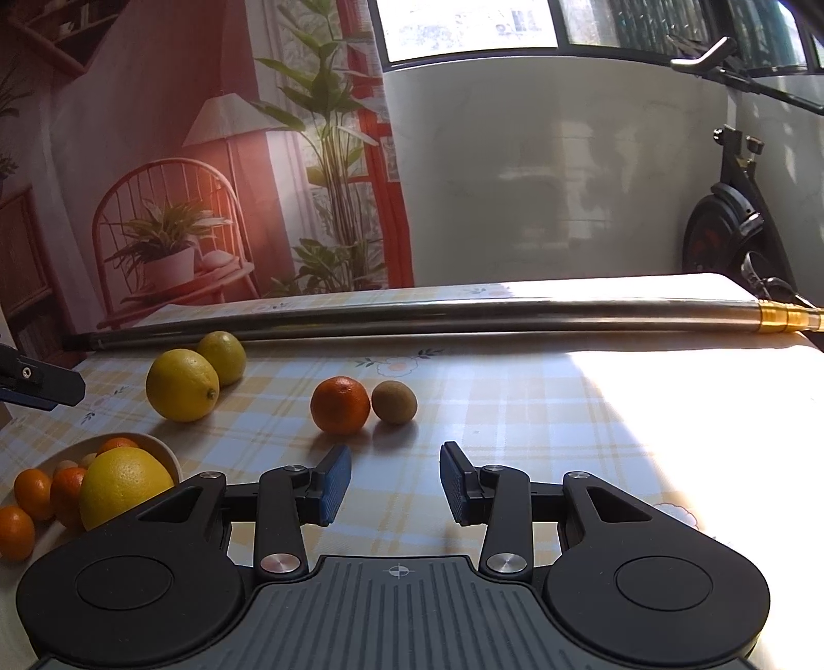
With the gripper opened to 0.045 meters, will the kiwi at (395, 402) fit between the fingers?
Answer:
yes
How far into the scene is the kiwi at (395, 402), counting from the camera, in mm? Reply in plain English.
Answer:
The camera sees the kiwi at (395, 402) at a depth of 223 millimeters.
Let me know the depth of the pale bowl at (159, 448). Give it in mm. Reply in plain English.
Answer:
Relative to the camera, the pale bowl at (159, 448) sits at a depth of 198 millimeters.
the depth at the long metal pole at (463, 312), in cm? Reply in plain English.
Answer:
In camera coordinates, the long metal pole at (463, 312) has a depth of 31.0 centimeters.
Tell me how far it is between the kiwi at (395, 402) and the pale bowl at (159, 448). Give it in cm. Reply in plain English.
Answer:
The segment joining the kiwi at (395, 402) and the pale bowl at (159, 448) has a length of 14.8 centimeters.
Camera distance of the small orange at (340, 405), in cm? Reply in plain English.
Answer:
The small orange at (340, 405) lies at roughly 21.8 centimeters from the camera.
